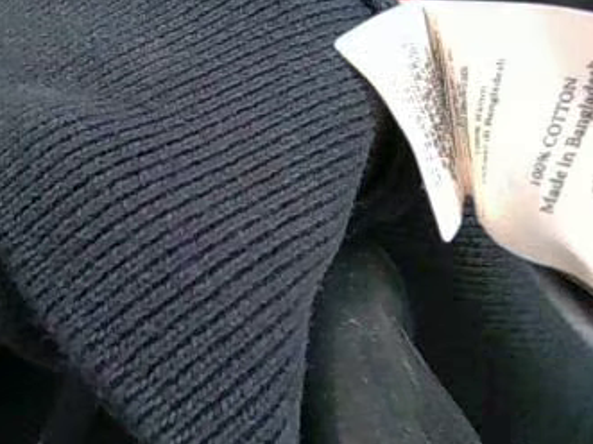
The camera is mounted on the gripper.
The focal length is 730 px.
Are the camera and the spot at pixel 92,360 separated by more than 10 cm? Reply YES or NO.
NO
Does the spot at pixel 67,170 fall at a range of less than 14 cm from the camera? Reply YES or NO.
YES
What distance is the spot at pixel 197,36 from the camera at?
7.7 cm
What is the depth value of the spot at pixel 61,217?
5.9 cm
